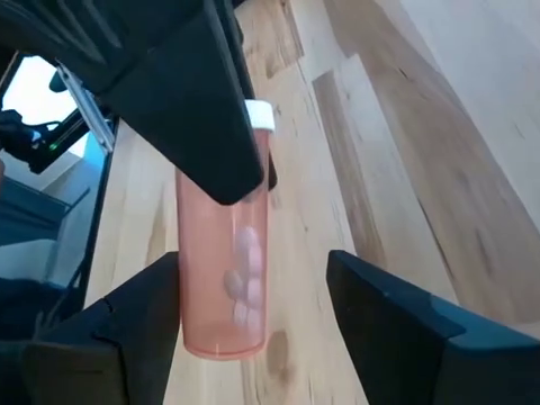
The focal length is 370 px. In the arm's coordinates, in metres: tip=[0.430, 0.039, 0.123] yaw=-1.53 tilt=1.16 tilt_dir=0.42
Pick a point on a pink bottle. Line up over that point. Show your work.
Pink bottle: pixel (223, 230)
Going straight down, the gripper lands at: (262, 264)
Gap right in the picture ≈ 0.005 m (as if seen from straight overhead; perspective puts the point's pixel left of the landing spot)
Gap up in the picture ≈ -0.002 m
Picture right, in the arm's axes = (cos(yaw), sin(yaw)) = (cos(-1.53), sin(-1.53)) = (0.041, -0.999)
Picture up, in the arm's axes = (-sin(yaw), cos(yaw)) = (0.999, 0.041)
Move = gap right × picture right + gap up × picture up = 0.005 × (0.041, -0.999) + (-0.002) × (0.999, 0.041) = (-0.002, -0.005) m
Target = tip + move = (0.430, 0.039) + (-0.002, -0.005) = (0.428, 0.034) m
Distance to move = √((-0.002)² + (-0.005)²) = 0.005 m
Lined up before moving (within 0.02 m)? 0.005 < 0.02, so yes
